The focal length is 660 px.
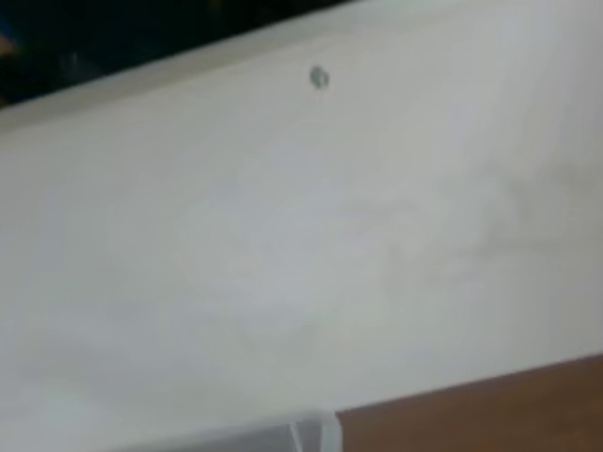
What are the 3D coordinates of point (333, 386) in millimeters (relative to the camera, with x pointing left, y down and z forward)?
(-33, 165, 682)

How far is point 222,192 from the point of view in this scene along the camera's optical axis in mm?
641

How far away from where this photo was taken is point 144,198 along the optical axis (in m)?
0.648

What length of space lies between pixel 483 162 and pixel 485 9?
0.458ft

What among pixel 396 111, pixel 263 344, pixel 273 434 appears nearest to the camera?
pixel 273 434

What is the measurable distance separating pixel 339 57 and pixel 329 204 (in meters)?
0.140

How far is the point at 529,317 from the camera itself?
650 millimetres

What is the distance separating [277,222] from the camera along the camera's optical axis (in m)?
0.645

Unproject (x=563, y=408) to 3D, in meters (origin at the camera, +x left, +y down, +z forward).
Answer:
(-0.233, 0.162, 0.586)

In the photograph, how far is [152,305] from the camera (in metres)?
0.674

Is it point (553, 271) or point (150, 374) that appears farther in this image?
point (150, 374)

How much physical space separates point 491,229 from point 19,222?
0.471 metres

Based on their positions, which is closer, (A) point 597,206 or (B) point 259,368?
(A) point 597,206

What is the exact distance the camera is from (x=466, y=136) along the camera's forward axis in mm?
612

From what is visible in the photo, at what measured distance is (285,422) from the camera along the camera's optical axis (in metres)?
0.420

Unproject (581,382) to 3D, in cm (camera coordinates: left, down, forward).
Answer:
(-26.2, 14.6, 61.7)

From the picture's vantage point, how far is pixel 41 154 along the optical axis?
2.115ft

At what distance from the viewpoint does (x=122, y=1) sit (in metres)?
0.610

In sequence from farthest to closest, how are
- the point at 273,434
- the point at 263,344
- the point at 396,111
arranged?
1. the point at 263,344
2. the point at 396,111
3. the point at 273,434

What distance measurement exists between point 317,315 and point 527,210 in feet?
0.749

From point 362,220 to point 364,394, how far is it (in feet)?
0.603

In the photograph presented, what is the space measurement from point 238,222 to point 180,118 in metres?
0.116

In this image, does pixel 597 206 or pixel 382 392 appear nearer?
pixel 597 206
